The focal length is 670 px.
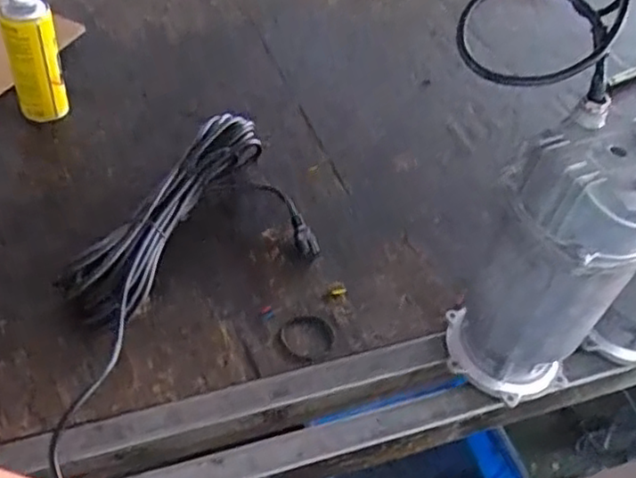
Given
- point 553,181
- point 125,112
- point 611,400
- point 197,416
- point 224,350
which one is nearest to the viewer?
point 553,181

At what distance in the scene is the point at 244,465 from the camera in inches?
25.10

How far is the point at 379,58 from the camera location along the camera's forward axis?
1228 millimetres

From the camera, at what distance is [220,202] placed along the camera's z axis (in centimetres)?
88.8

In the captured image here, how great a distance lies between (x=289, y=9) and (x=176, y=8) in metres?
0.210

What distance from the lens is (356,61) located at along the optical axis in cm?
121.1

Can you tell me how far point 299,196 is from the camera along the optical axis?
0.925m

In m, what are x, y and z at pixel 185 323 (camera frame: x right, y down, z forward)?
(-0.153, 0.098, 0.772)

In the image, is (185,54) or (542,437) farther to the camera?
(542,437)

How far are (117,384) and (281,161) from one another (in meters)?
0.413

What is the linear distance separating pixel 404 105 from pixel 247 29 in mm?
310

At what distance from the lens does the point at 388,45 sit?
4.132 feet

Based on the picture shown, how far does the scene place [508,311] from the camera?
638mm

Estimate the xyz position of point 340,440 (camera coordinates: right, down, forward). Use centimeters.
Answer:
(2.2, 20.0, 66.6)

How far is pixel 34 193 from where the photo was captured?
96.2 centimetres

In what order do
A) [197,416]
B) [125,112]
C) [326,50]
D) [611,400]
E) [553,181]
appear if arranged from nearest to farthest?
[553,181] → [197,416] → [125,112] → [326,50] → [611,400]

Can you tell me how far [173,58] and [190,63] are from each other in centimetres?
3.1

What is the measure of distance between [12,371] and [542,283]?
0.531m

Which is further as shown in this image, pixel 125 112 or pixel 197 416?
pixel 125 112

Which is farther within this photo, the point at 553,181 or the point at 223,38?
the point at 223,38

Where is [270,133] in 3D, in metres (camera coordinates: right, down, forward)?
(-0.073, -0.162, 1.034)

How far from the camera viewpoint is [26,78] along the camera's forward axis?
3.034 ft

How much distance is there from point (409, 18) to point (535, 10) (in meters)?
0.231
